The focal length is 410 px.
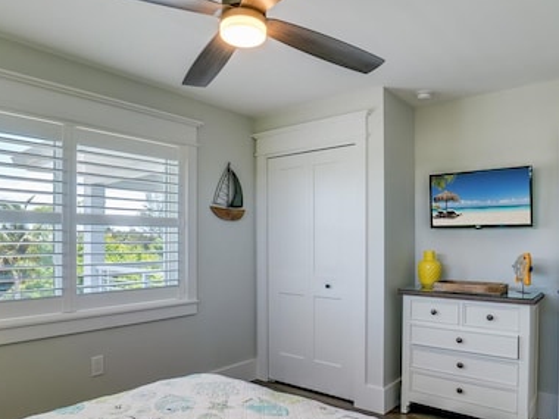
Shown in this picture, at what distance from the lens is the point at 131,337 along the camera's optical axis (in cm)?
291

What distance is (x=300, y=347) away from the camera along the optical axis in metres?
3.52

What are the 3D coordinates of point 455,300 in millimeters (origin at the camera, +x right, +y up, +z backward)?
(1262, -662, -2857)

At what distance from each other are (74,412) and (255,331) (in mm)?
2392

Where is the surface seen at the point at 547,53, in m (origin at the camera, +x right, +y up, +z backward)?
(1.67, 0.95, -2.61)

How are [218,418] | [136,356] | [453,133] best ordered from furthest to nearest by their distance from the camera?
1. [453,133]
2. [136,356]
3. [218,418]

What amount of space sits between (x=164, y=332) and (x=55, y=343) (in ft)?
2.55

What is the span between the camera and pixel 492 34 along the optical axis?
7.88 feet

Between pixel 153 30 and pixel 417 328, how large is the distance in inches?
104

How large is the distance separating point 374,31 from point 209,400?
210 cm

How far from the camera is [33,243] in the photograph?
97.9 inches

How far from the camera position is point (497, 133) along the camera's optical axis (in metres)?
3.25

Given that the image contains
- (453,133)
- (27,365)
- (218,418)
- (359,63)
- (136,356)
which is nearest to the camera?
(218,418)

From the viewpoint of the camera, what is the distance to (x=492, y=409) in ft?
8.73

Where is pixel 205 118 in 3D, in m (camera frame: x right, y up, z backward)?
(-0.62, 0.75, -3.56)

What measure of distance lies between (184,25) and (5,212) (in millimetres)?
1458

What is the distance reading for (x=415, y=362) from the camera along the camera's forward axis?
301 cm

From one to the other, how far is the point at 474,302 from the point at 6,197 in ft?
9.97

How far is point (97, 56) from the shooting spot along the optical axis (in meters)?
2.73

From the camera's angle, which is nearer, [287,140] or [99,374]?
[99,374]

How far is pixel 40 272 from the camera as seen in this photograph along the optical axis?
2.52 meters

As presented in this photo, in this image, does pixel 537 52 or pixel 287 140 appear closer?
pixel 537 52

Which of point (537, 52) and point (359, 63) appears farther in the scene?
point (537, 52)
